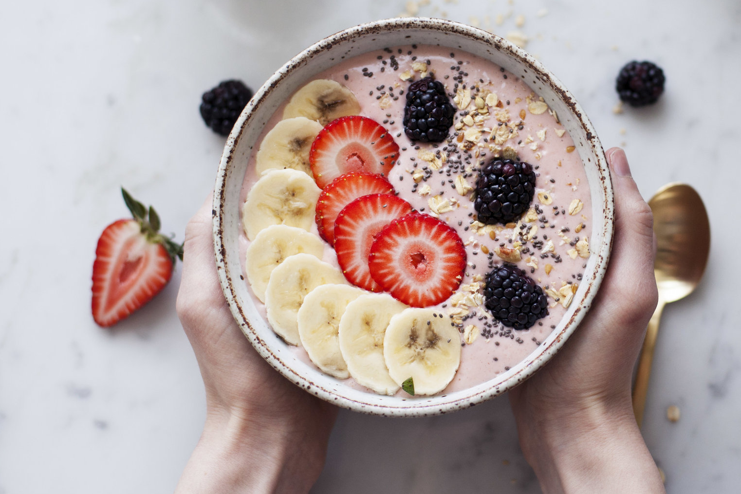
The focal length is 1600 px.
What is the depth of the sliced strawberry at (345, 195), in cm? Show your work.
Edges: (319, 235), (384, 176)
Actual span ~ 3.5 cm
Apparent span = sqrt((384 - 319)**2 + (235 - 176)**2) = 88 px
Depth = focal length * actual span / apparent span = 1600 * 3.5 / 88 = 63.6 cm
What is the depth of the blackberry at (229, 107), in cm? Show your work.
Edges: (241, 81), (211, 129)
Actual span ~ 2.5 cm
Apparent span = sqrt((241 - 211)**2 + (129 - 81)**2) = 57 px
Depth = focal length * actual span / apparent span = 1600 * 2.5 / 57 = 70.2 cm
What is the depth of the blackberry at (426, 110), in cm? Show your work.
Edges: (429, 77), (429, 142)
Actual span ~ 2.6 cm
Apparent span = 142 - 77 = 65 px
Depth = focal length * actual span / apparent span = 1600 * 2.6 / 65 = 64.0 cm
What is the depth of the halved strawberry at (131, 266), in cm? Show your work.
Edges: (155, 210), (99, 326)
Actual span ~ 5.6 cm
Apparent span = sqrt((155 - 99)**2 + (326 - 210)**2) = 129 px
Depth = focal length * actual span / apparent span = 1600 * 5.6 / 129 = 69.5 cm
